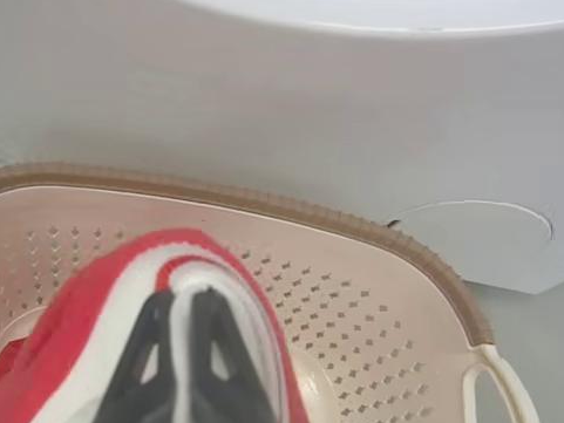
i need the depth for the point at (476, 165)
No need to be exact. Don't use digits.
Three hundred forty-two millimetres.
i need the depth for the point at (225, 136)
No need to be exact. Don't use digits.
Three hundred thirty-two millimetres.
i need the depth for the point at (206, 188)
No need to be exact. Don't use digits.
Three hundred seven millimetres.
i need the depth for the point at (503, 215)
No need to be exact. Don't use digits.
Three hundred eighty-six millimetres.
